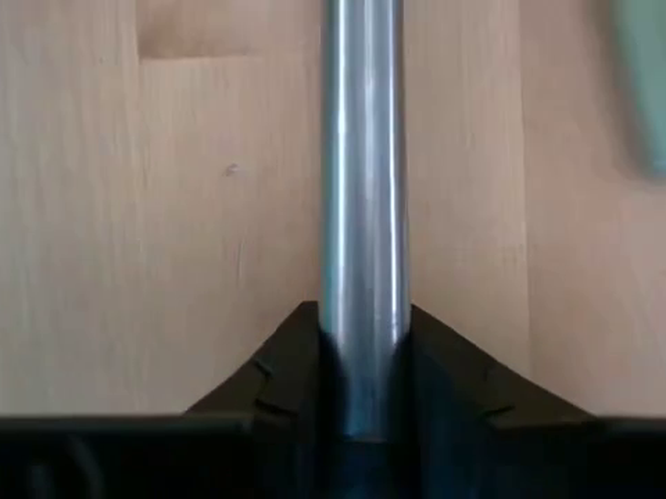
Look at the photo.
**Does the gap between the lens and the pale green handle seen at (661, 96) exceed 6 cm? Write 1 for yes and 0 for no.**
1

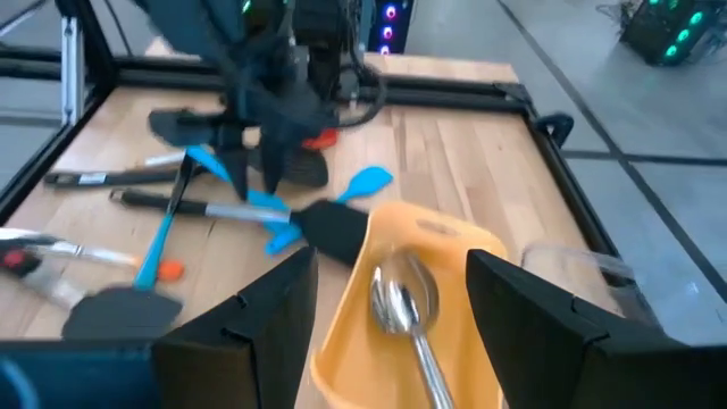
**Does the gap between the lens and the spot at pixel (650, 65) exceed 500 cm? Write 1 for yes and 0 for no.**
0

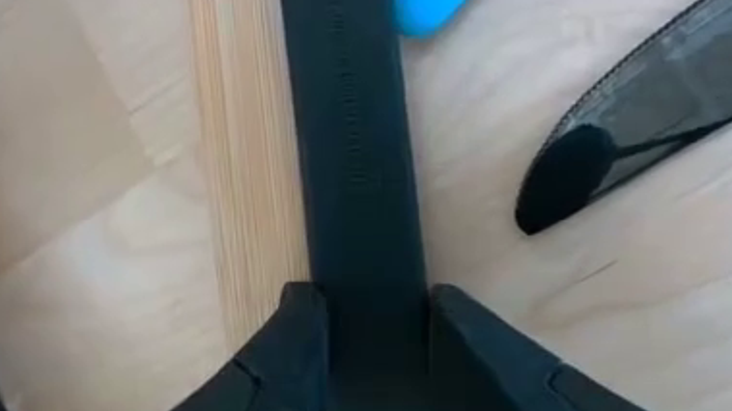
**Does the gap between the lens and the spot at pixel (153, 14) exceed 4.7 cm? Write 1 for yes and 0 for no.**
1

